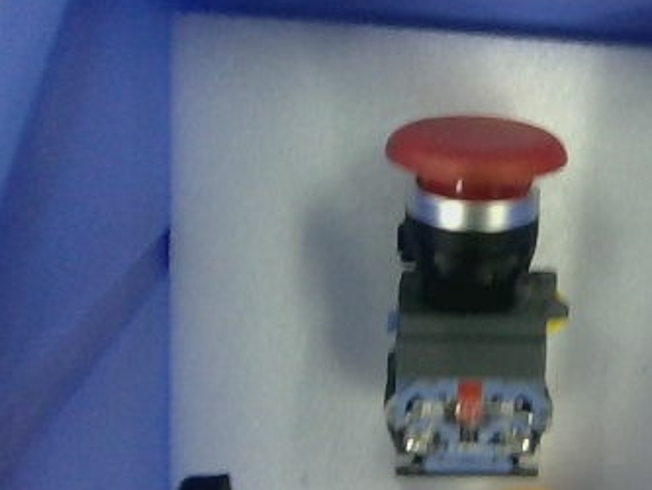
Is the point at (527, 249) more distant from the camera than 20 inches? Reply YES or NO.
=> NO.
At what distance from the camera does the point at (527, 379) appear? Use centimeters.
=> Around 19.6 centimeters.
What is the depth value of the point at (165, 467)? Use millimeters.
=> Roughly 243 millimeters from the viewpoint.
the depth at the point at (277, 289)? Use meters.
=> 0.230 meters, roughly.
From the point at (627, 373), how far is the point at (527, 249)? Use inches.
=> It's about 2.3 inches.
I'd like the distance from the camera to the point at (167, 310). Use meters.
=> 0.230 meters, roughly.
